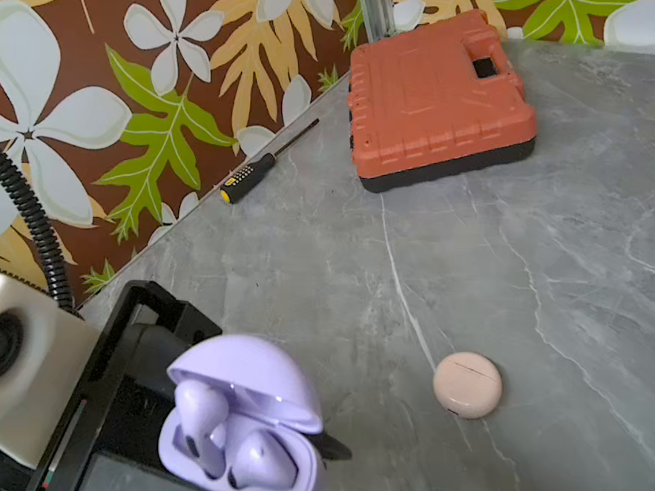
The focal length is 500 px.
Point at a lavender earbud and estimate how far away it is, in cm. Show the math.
Location: (262, 467)
Opposite edges: (230, 459), (291, 459)
Size in the image = 291 − 230 = 61 px
Physical size ≈ 1.7 cm
Depth = focal length × physical size / size in the image = 500 × 1.7 / 61 = 13.9 cm
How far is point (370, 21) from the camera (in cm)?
89.5
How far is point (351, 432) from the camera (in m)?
0.411
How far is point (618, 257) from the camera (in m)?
0.430
